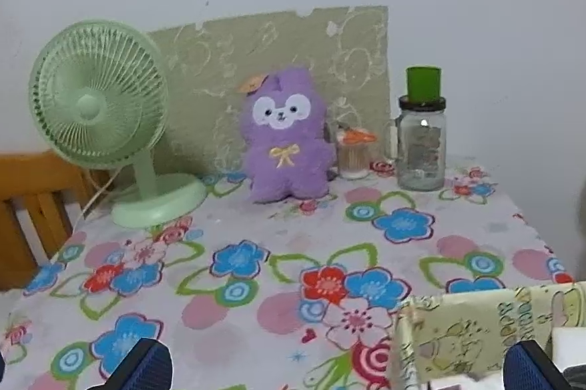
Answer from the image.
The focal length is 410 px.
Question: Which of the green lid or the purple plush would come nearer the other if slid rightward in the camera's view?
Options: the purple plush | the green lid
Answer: the purple plush

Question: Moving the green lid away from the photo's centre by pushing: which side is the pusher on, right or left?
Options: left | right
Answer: left

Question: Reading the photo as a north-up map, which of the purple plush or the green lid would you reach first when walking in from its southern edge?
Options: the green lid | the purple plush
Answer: the purple plush

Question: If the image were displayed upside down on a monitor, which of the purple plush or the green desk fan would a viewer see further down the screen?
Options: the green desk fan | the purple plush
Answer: the green desk fan

